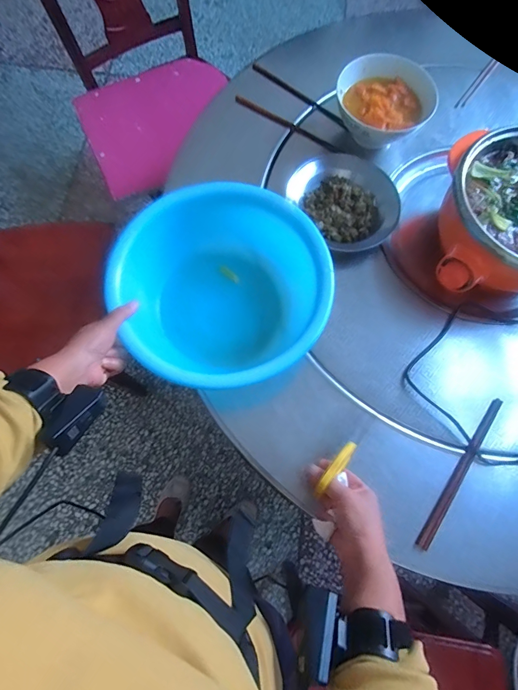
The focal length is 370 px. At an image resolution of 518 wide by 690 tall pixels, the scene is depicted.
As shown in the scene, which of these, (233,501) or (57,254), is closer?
(57,254)

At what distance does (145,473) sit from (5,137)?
1.48m

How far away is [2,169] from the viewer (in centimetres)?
150.9

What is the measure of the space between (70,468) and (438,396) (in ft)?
3.73

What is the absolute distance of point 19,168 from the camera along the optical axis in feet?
4.97

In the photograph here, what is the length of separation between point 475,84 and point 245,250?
2.028 ft

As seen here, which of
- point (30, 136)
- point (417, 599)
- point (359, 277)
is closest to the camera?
point (359, 277)

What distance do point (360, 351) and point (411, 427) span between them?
0.14 meters

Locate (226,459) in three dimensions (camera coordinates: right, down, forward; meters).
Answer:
(-0.107, 0.377, 1.225)

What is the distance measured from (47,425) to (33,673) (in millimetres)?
256

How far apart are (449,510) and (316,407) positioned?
0.23 meters

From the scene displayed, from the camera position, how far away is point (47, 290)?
3.080 ft

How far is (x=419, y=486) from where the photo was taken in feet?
1.73

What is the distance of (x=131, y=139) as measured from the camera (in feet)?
3.40

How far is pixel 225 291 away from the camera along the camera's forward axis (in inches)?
24.21

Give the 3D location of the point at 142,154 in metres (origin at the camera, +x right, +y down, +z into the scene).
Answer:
(-0.323, -0.528, 1.034)

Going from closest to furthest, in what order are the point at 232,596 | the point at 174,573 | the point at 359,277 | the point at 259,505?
the point at 174,573 < the point at 232,596 < the point at 359,277 < the point at 259,505

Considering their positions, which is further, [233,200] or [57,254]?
[57,254]

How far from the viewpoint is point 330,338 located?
594 mm

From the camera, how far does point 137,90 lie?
1079 millimetres

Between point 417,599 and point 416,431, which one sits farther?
point 417,599

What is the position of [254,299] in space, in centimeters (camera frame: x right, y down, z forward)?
(-0.7, -7.5, 61.2)

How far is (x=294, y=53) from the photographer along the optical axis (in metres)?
0.77
